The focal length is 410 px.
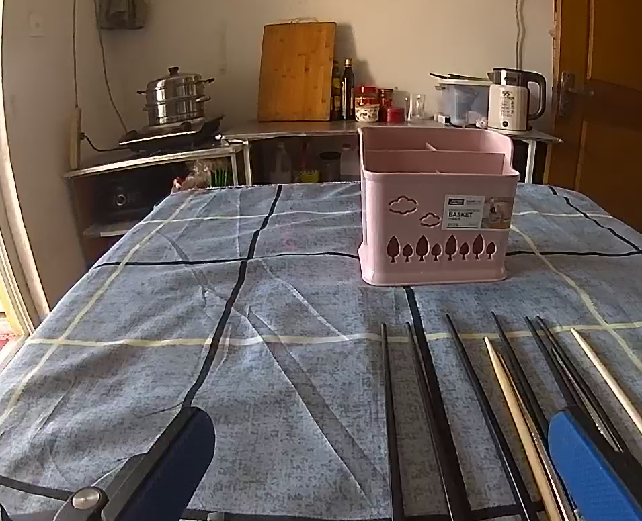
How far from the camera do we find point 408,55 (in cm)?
161.9

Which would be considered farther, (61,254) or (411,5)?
(411,5)

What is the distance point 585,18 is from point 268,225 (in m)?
1.518

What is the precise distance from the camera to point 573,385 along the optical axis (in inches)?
9.46

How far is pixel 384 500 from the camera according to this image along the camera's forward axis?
0.606ft

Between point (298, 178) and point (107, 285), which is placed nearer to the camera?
point (107, 285)

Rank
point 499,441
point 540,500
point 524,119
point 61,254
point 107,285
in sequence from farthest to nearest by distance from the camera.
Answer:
1. point 61,254
2. point 524,119
3. point 107,285
4. point 499,441
5. point 540,500

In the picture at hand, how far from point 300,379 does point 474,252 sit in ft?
0.713

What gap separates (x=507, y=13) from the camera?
1.491m

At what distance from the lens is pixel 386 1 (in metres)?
1.529

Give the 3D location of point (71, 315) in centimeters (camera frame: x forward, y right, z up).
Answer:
(37.1, -26.2, -5.0)

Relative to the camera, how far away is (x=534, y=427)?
21.4 cm

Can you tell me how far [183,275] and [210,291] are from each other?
50 millimetres

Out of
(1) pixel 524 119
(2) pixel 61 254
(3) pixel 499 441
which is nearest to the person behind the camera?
(3) pixel 499 441

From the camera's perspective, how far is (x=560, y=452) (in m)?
0.090

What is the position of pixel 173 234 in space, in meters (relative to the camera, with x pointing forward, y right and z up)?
(0.550, -0.205, 0.038)

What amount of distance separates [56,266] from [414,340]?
1.524m

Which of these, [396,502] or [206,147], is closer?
[396,502]

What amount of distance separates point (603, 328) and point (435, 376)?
0.169 meters

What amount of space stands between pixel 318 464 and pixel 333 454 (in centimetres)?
1.1

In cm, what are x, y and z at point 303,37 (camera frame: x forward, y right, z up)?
(158.0, -10.4, 95.0)

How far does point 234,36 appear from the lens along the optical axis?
5.336 feet

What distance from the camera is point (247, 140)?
4.471 ft
